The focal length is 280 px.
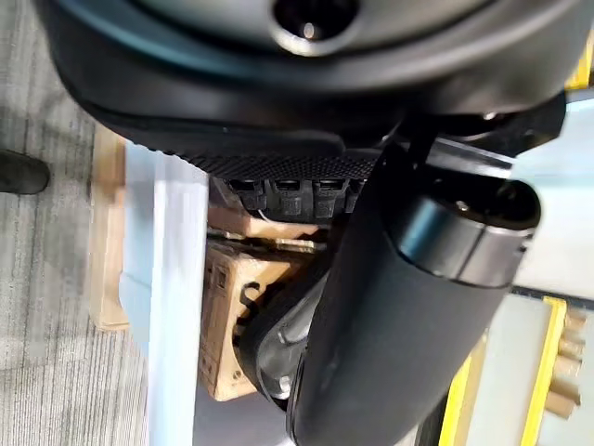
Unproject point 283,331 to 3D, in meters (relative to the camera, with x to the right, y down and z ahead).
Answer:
(-0.028, 0.097, 0.284)

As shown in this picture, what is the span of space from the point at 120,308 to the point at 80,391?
1.065 feet

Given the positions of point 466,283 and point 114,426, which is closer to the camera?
point 466,283

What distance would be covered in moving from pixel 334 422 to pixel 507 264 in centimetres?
6.3

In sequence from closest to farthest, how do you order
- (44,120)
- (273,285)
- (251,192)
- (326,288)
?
1. (326,288)
2. (251,192)
3. (273,285)
4. (44,120)

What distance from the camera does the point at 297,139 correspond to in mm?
58

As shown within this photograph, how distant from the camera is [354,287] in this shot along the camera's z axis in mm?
67

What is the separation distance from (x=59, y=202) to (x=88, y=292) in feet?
0.629

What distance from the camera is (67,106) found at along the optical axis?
0.528 m

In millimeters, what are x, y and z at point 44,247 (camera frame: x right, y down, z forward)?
(-510, 24, 537)

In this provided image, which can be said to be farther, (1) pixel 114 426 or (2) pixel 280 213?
(1) pixel 114 426

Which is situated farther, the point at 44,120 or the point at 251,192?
the point at 44,120

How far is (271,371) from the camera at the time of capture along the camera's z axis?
287 millimetres

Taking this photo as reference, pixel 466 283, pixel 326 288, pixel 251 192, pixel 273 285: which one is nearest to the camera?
pixel 466 283

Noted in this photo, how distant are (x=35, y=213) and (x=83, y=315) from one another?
0.740 ft

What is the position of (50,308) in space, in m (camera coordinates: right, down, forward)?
(-0.517, 0.146, 0.558)

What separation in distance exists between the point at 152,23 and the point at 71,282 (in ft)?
2.355

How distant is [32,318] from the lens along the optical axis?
1.769 feet

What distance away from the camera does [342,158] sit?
2.86 inches

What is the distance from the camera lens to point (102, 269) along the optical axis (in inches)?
19.04

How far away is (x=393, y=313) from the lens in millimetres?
63

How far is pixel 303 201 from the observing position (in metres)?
0.121
